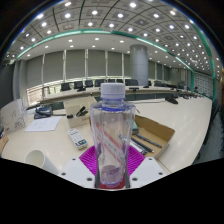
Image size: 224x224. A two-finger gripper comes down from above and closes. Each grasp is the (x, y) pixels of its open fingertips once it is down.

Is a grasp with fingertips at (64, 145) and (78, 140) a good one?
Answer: No

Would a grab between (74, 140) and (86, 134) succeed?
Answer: No

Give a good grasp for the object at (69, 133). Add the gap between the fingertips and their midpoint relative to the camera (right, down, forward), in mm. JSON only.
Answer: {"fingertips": [[69, 143], [85, 137]], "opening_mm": 75, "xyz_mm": [-150, 124, 340]}

